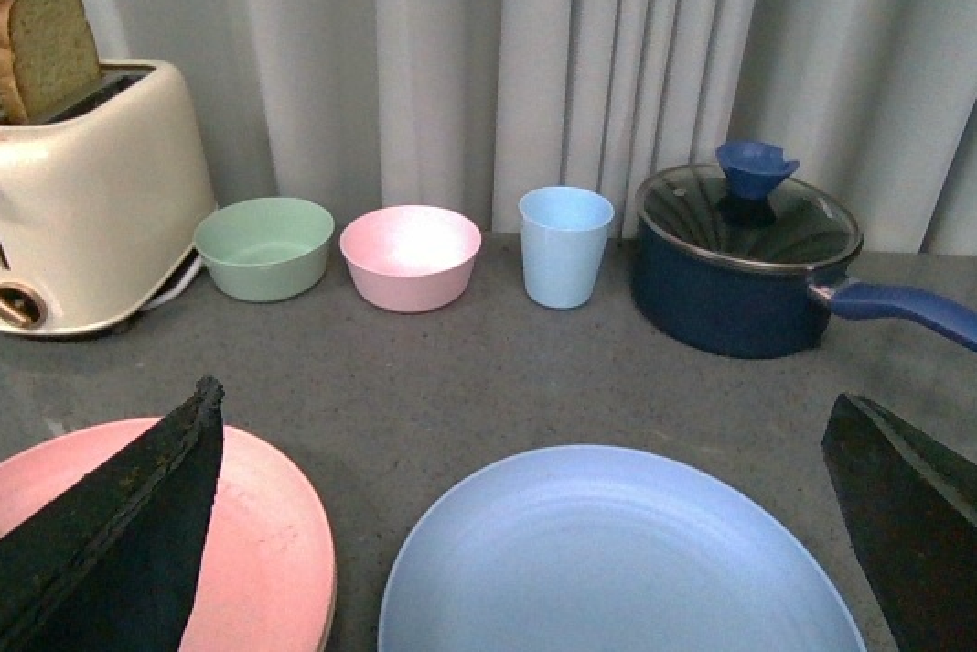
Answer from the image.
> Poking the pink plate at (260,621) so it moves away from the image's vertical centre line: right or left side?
Right
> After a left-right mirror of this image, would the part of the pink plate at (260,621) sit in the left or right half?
Right
